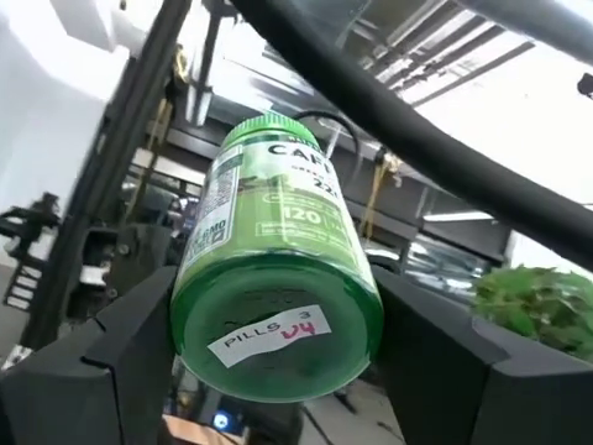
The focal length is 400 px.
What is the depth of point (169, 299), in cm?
9.2
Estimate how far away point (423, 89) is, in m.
3.419
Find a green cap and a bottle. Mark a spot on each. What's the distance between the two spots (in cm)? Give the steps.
Green cap: pixel (271, 121), depth ≈ 14.2 cm
Bottle: pixel (276, 304), depth ≈ 8.6 cm
Gap across the image ≈ 5.3 cm
Depth gap = 14.2 − 8.6 = 5.6 cm
Total distance = √(gap across the image² + depth gap²) = √(5.3² + 5.6²) = 7.7 cm
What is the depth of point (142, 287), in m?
0.093
